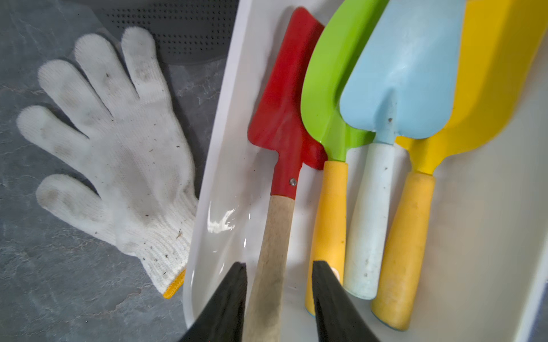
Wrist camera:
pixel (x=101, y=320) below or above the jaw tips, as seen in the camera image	below
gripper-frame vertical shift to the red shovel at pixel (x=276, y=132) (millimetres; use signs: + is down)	-48
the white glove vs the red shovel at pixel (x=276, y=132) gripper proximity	red shovel
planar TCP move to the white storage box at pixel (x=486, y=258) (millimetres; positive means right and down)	[108, -3]
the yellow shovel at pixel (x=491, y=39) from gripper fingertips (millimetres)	168
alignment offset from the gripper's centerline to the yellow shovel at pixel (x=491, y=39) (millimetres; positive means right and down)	[120, -99]
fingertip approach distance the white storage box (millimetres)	5
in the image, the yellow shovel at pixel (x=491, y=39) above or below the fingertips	above
